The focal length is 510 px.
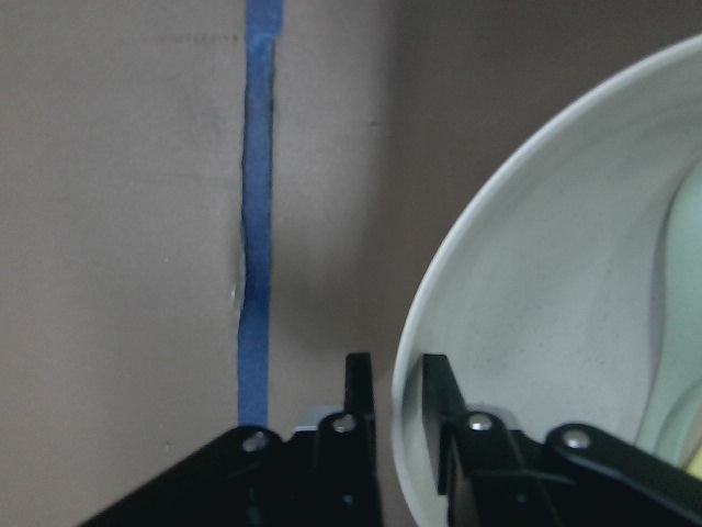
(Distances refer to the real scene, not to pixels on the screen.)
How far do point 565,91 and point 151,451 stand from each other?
185mm

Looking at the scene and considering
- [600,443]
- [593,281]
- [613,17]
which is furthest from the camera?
[593,281]

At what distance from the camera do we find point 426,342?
16.4 centimetres

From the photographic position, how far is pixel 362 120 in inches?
5.86

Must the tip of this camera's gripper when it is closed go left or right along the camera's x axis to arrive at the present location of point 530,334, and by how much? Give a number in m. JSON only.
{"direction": "right", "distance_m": 0.046}

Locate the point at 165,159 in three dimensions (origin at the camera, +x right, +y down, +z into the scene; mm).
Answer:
(-57, -30, 151)

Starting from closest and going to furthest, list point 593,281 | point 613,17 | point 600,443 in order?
point 600,443 → point 613,17 → point 593,281

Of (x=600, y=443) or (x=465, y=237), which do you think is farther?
(x=465, y=237)

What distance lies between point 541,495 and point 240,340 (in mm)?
115

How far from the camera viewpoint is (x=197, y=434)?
0.612 ft

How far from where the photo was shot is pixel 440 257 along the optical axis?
0.509ft

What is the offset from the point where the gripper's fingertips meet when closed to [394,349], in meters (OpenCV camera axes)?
(0.000, -0.009, 0.015)

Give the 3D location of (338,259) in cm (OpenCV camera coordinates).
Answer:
(-0.7, -0.1, 16.4)

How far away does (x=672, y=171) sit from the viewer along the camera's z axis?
151 millimetres

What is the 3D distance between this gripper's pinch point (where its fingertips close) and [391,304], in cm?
2.6

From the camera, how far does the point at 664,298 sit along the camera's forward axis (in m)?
0.166

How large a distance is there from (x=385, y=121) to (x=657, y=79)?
0.072 meters

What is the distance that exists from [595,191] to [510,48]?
5.0 centimetres

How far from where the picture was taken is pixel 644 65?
13.3cm

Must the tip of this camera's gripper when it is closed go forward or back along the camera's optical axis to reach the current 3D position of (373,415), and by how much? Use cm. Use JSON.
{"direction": "back", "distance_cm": 3.9}

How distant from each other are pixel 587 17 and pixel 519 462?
0.117 m

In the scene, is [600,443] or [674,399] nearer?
[600,443]

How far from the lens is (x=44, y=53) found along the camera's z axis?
0.139 m

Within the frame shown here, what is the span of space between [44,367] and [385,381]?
11.7cm

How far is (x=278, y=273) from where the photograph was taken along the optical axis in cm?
16.5

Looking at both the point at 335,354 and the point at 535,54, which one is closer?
the point at 535,54

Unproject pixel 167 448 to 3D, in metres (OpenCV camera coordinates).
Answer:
(-0.071, 0.069, 0.188)
